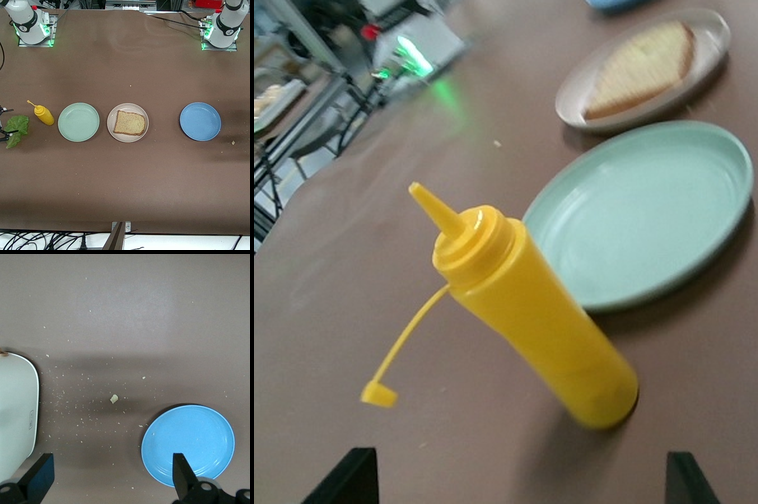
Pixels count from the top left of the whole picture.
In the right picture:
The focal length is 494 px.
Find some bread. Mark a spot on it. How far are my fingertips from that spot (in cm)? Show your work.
Where the fingertips would meet: at (526, 461), depth ≈ 16.4 cm
Bread: at (640, 70), depth ≈ 53.7 cm
Ahead = object depth - fingertip depth = 53.7 - 16.4 = 37.3 cm
Right of the fingertips ≈ 10.0 cm
Down from the fingertips ≈ -29.2 cm
Straight-line distance = √(ahead² + right² + down²) = √(37.3² + 10.0² + (-29.2)²) = 48.4 cm
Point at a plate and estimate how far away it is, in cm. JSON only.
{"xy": [709, 32], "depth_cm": 53.3}
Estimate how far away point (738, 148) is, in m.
0.363
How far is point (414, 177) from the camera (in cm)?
72.3
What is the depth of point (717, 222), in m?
0.348
